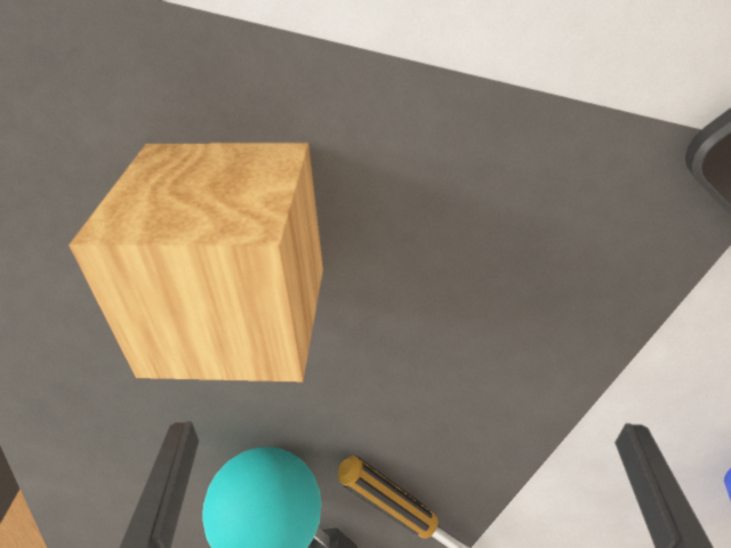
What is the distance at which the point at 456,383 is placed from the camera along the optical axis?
0.772 feet

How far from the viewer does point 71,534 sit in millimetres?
368

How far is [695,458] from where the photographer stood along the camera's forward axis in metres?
0.265

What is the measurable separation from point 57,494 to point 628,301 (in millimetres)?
339

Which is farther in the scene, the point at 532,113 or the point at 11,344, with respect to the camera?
the point at 11,344

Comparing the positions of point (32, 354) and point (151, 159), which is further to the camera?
point (32, 354)

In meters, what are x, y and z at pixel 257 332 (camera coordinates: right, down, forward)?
(-0.029, 0.016, 0.145)

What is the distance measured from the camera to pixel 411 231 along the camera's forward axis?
7.18 inches

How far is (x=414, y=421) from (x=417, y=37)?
0.176 m

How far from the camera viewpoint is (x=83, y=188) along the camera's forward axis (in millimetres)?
179

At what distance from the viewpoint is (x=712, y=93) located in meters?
0.147

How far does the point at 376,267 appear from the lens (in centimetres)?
19.4

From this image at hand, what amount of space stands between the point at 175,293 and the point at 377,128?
0.243 feet

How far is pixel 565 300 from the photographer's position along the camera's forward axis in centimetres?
20.0

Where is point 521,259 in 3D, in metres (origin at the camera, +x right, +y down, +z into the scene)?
(0.055, -0.005, 0.188)

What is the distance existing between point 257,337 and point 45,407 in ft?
0.600

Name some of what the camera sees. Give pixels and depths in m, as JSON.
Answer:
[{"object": "screwdriver", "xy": [393, 500], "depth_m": 0.284}, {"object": "cube", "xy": [208, 260], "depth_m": 0.129}, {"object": "ball", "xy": [262, 501], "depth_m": 0.238}]
